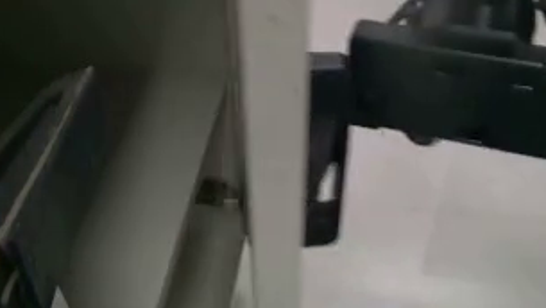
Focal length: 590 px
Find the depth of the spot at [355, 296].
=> 81.6 centimeters
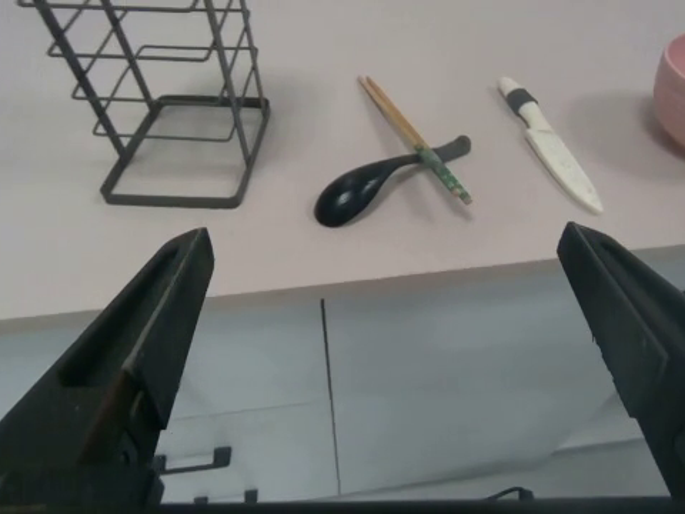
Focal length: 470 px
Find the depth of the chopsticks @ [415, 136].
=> 42.6 centimeters
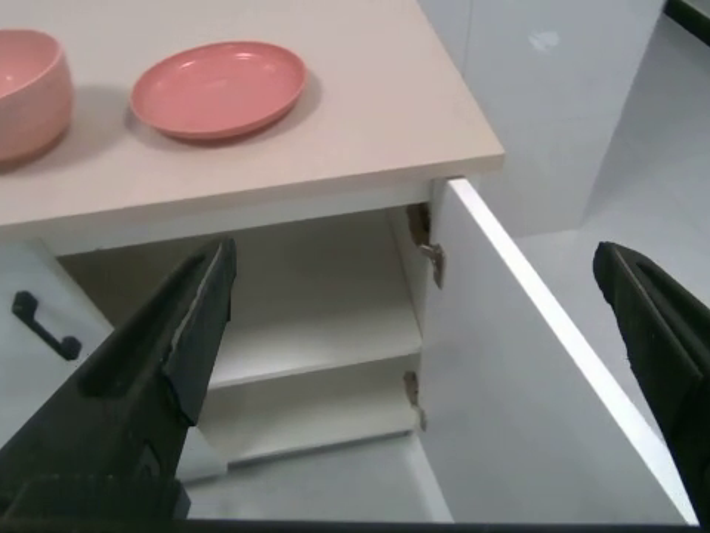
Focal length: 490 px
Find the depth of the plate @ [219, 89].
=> 53.5 centimeters
